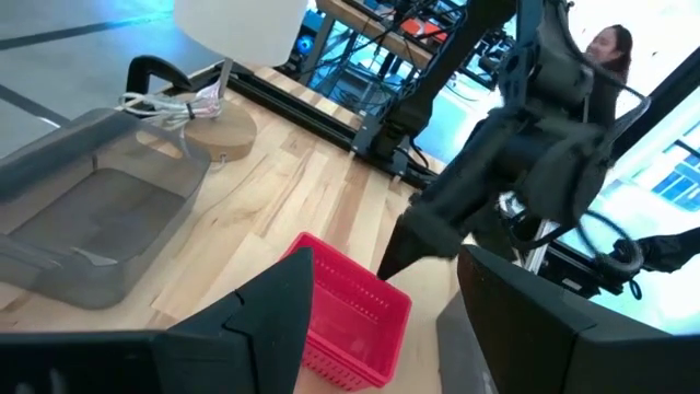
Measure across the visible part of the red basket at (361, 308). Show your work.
True size ~ 12.1 cm
Edge pixels: (306, 365), (367, 270)
Apparent size = sqrt((367 - 306)**2 + (365 - 270)**2) = 113 px
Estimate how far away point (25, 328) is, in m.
0.290
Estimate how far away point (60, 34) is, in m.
2.117
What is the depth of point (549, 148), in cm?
26.6
